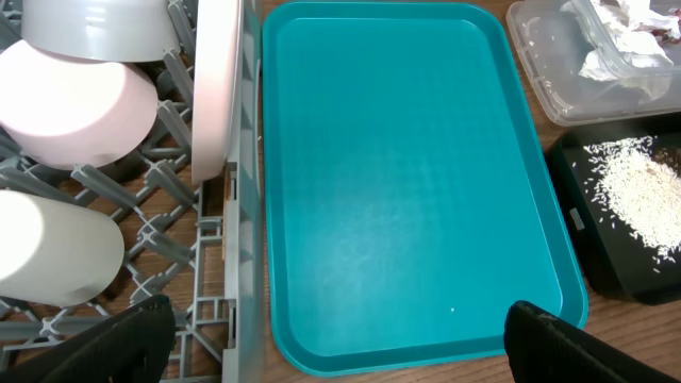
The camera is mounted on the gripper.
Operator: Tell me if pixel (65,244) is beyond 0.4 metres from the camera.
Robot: No
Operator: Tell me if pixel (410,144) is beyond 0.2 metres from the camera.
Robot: Yes
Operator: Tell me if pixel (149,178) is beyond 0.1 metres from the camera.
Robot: Yes
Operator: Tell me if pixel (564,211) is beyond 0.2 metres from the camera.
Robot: Yes
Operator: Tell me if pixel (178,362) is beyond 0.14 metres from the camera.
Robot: Yes
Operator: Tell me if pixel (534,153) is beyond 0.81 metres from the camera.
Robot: No
